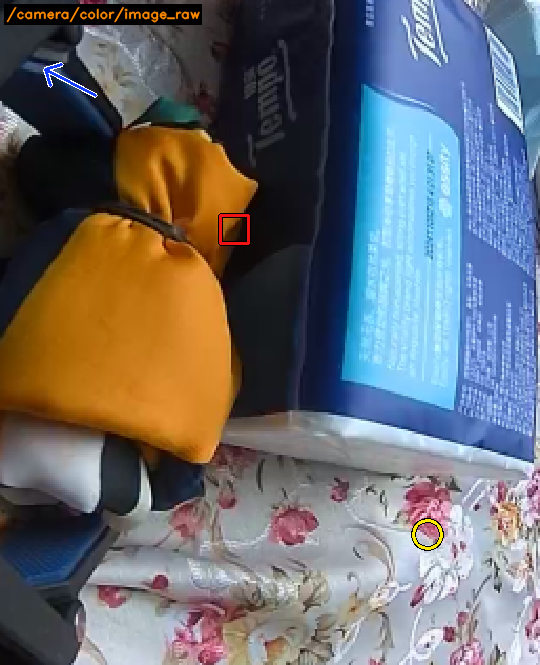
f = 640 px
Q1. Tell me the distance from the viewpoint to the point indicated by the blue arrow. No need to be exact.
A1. 93 millimetres

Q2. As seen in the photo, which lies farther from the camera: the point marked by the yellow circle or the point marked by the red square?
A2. The point marked by the yellow circle

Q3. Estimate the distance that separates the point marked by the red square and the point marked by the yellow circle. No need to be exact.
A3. 143 millimetres

